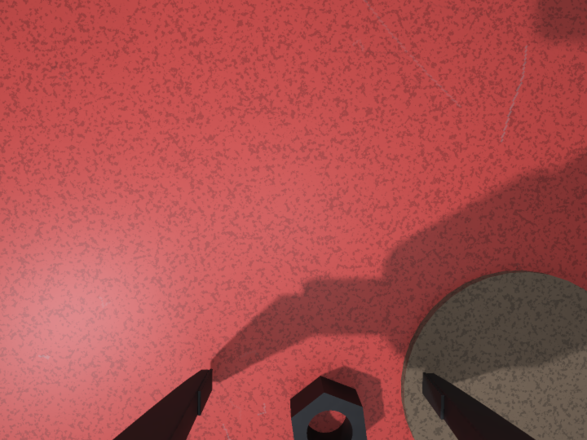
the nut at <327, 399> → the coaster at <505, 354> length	7 centimetres
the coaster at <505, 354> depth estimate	15 centimetres
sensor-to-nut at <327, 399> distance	14 centimetres
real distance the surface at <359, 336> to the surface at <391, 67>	10 centimetres
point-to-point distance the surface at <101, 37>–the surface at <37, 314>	10 centimetres
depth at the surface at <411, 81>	15 centimetres
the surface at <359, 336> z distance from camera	15 centimetres
